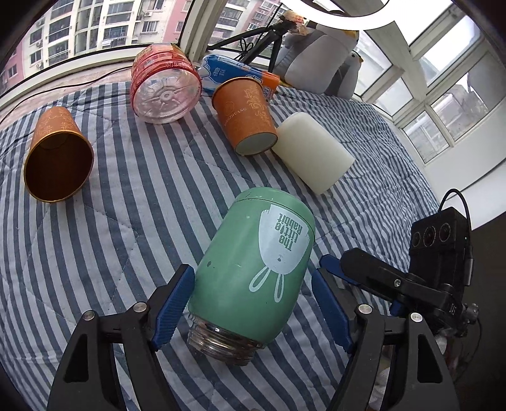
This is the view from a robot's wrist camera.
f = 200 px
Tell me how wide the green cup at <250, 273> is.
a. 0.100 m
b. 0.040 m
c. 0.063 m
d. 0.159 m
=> c
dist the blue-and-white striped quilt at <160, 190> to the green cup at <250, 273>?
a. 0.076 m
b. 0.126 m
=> b
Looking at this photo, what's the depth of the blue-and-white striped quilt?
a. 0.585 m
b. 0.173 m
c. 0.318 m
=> b
